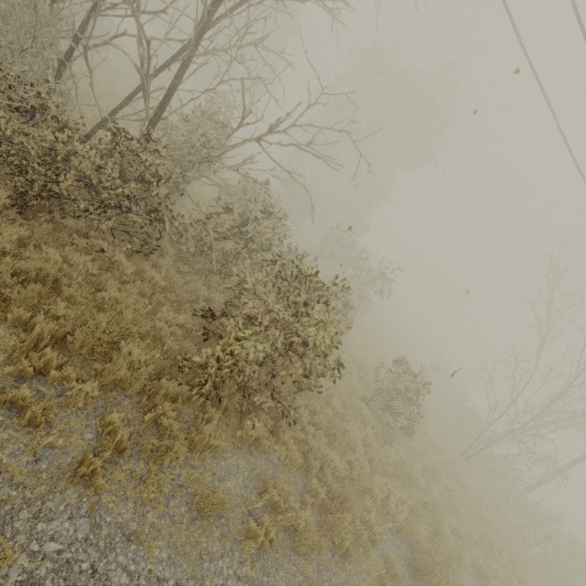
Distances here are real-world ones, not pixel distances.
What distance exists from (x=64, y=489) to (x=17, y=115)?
621cm

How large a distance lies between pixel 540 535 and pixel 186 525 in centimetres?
1615

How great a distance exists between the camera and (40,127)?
5.31 meters

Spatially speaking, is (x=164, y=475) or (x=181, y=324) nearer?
(x=164, y=475)

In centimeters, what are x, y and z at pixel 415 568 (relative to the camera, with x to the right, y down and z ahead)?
(268, 604, 643)

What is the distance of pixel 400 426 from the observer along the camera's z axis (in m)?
10.7

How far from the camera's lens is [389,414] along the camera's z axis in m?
10.9

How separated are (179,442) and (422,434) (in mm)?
11975

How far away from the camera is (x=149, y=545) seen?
11.3 ft

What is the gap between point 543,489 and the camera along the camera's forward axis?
99.3 feet

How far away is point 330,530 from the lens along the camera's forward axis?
5434 millimetres

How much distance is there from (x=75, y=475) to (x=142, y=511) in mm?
922

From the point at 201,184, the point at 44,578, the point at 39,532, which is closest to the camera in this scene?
the point at 44,578

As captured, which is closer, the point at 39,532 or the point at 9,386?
the point at 39,532

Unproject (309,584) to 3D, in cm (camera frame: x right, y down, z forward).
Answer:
(27, 457, 459)

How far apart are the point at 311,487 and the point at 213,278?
5655 millimetres

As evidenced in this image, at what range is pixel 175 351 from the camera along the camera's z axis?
5.95m

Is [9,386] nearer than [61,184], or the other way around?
[9,386]

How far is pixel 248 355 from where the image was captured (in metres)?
5.31

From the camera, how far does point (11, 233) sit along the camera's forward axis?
485cm

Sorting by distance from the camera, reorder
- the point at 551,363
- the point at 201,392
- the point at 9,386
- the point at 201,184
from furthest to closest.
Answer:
the point at 551,363 → the point at 201,184 → the point at 201,392 → the point at 9,386

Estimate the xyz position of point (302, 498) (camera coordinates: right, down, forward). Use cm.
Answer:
(18, 389, 555)

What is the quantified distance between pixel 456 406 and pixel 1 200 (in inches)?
906
